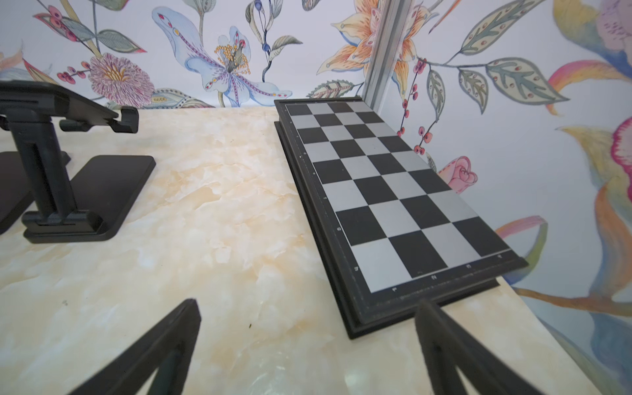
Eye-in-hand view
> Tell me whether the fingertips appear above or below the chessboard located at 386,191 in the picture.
below
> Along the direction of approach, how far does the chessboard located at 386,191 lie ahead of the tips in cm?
15.0 cm
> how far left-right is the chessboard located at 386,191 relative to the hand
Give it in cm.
8.1 cm to the right
